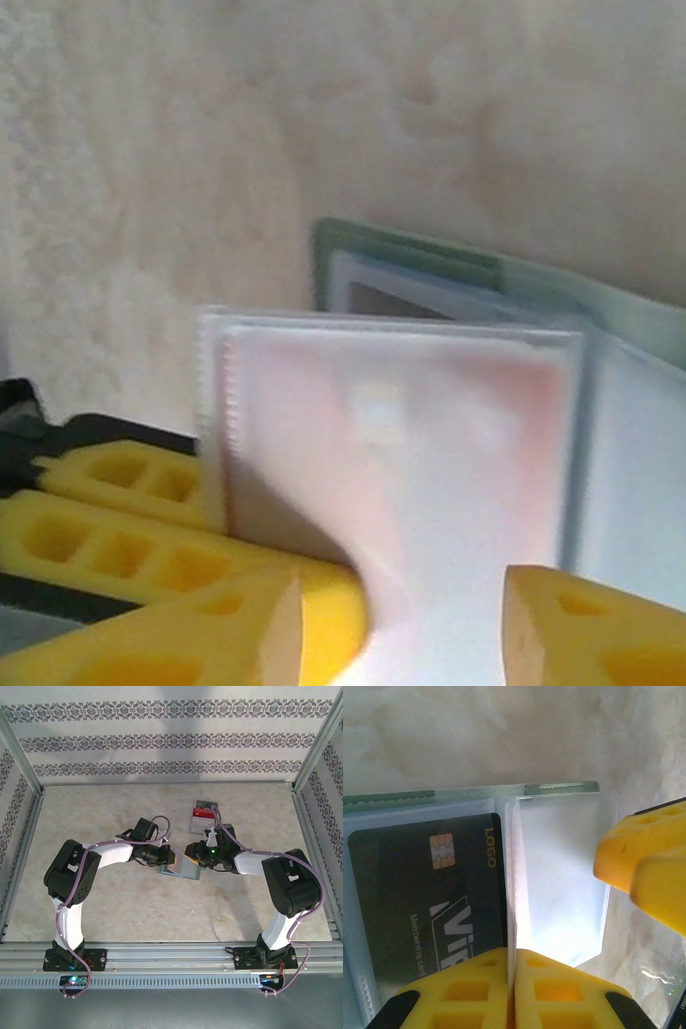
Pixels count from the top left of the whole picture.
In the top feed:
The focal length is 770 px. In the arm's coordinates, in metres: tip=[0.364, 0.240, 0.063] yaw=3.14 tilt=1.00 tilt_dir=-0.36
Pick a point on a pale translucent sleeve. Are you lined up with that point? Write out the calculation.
Pale translucent sleeve: at (399, 425)
Going straight down, the gripper lands at: (650, 511)
Gap right in the image ≈ -0.026 m
Gap up in the image ≈ 0.013 m
Image right, in the arm's axes = (cos(yaw), sin(yaw)) = (cos(3.14), sin(3.14)) = (-1.000, 0.002)
Image up, in the arm's axes = (-sin(yaw), cos(yaw)) = (-0.002, -1.000)
Move = gap right × image right + gap up × image up = -0.026 × (-1.000, 0.002) + 0.013 × (-0.002, -1.000) = (0.026, -0.013) m
New position = tip + move = (0.364, 0.240) + (0.026, -0.013) = (0.390, 0.227) m
Length of the move = √(0.026² + (-0.013)²) = 0.029 m
Lined up (within 0.02 m)? 0.029 ≥ 0.02, so no
